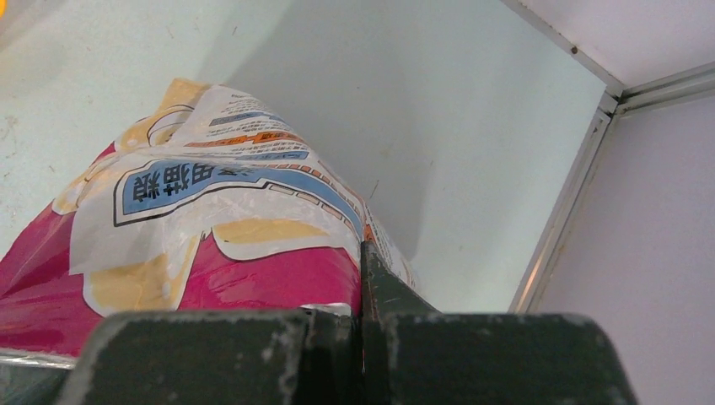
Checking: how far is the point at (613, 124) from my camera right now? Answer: Estimated at 57.4 centimeters.
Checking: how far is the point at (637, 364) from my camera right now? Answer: Estimated at 40.1 centimeters.
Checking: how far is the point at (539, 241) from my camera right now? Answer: Estimated at 50.8 centimeters.
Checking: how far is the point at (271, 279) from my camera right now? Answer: Estimated at 9.0 centimeters.
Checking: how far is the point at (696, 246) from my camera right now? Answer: Estimated at 40.6 centimeters.
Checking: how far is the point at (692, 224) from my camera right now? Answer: Estimated at 42.0 centimeters.
